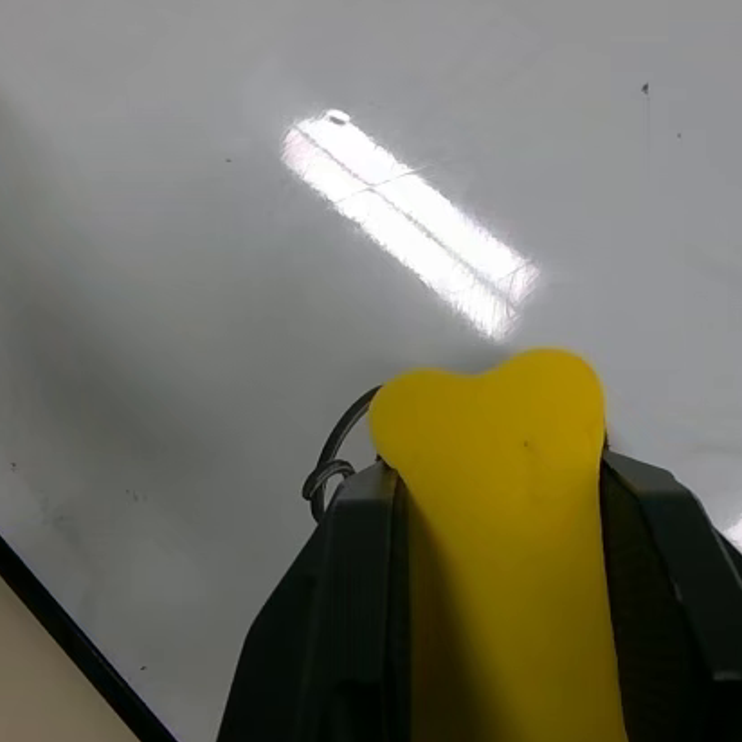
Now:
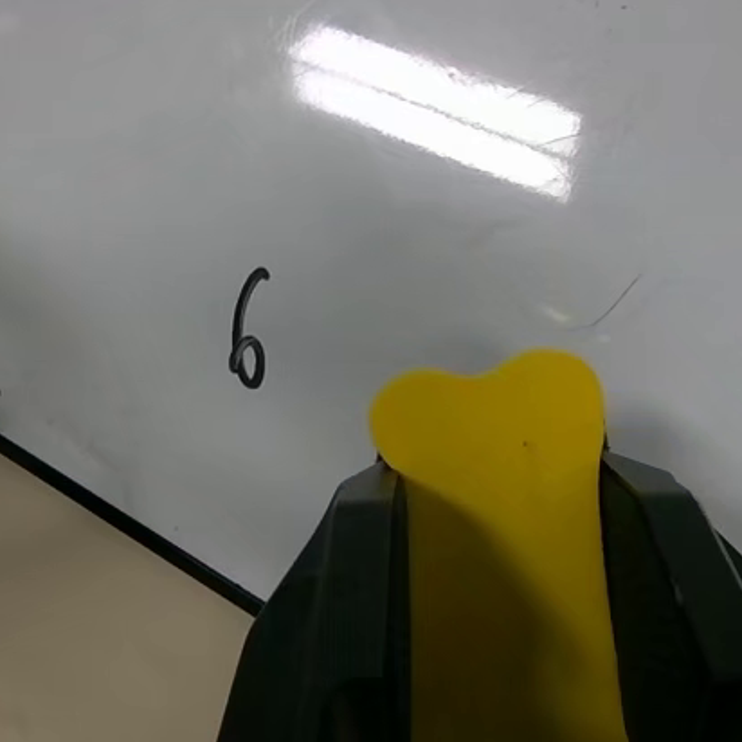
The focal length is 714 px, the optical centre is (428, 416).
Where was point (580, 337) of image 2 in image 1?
out of view
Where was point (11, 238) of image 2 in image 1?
[42, 225]
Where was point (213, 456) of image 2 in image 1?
[216, 586]
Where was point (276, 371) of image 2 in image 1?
hidden
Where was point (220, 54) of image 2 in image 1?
[407, 125]
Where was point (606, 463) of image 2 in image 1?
on the gripper
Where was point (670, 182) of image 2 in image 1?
out of view
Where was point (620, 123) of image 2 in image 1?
out of view
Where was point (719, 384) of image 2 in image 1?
out of view
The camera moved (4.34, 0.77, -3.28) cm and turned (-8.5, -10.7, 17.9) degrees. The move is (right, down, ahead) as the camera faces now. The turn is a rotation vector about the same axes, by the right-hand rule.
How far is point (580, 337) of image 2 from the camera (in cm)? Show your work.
Same point in image 1: out of view, so can't triangulate
Estimated depth ≈ 13.2 cm
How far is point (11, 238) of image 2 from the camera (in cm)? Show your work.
Same point in image 1: (42, 225)
Lens distortion: small
Without the rotation = (42, 225) rotated by (8.5, 10.7, -17.9) degrees = (135, 234)
Shift in x = 135 - 11 = 124 px
Pixels from centre = 135 - 428 = -293 px
Depth = (focal length · move right - pixels from centre · move ahead) / shift = (714 · 4.34 - (-293) · (-3.28)) / 124 = (3098.76 - 961.04) / 124 = 2137.72 / 124 = 17.2 cm
